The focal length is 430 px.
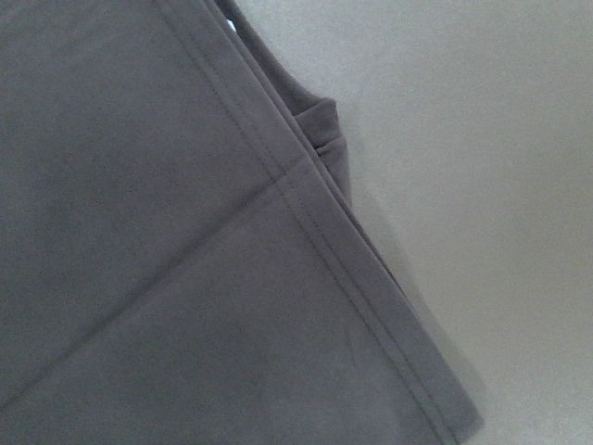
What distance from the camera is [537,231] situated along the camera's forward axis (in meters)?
0.20

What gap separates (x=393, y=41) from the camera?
0.679ft

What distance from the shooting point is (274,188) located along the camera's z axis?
201 millimetres

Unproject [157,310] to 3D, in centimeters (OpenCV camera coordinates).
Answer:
(-6.6, 4.2, 20.3)

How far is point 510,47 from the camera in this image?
204 mm

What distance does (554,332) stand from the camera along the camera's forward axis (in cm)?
19.4

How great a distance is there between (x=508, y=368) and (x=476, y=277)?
4.3cm

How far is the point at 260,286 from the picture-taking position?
20.1 centimetres

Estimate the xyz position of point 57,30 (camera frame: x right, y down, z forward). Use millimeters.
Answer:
(-119, -95, 211)

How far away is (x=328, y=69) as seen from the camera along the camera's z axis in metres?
0.21

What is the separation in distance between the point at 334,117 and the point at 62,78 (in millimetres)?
135

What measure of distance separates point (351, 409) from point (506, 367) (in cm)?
7.3

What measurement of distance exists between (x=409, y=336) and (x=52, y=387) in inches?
6.68

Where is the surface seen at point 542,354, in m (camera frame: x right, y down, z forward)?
(0.111, 0.061, 0.194)

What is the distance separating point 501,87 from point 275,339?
160 mm

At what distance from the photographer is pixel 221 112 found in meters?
0.20

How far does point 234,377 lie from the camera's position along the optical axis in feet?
0.65

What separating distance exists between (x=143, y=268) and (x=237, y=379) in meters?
0.07
